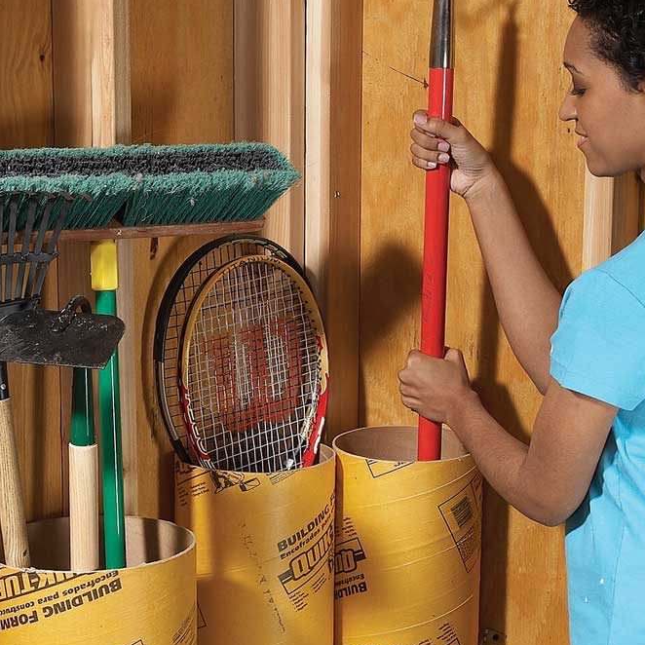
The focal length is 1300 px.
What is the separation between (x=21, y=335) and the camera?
1201 mm

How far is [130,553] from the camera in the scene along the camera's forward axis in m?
1.47

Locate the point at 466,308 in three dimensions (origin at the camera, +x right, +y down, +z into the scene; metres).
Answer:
(0.20, -0.02, 1.82)

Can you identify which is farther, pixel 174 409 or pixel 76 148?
pixel 174 409

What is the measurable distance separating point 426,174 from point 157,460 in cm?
50

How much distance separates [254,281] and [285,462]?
0.78 feet

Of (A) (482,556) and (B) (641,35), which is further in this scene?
(A) (482,556)

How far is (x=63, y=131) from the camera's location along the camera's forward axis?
1.45m

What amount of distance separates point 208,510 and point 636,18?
73cm

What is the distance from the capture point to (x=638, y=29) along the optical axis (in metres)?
1.31

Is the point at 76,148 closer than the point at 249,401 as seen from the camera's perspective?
Yes

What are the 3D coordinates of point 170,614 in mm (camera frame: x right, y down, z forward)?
(-157, 302, 1329)

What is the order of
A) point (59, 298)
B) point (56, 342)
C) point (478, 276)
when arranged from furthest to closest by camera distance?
point (478, 276) > point (59, 298) > point (56, 342)

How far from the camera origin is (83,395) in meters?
1.29

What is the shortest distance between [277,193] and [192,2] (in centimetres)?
35

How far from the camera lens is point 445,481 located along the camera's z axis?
1662 mm

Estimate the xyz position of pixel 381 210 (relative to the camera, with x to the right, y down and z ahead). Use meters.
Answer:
(0.08, -0.16, 1.86)

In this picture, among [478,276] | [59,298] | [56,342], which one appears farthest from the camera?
[478,276]

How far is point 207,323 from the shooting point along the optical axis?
161 cm

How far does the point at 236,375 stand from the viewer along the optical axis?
1646 millimetres

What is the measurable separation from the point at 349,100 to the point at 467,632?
0.75 metres

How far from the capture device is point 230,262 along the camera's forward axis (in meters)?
1.58

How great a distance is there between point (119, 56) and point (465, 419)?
569mm
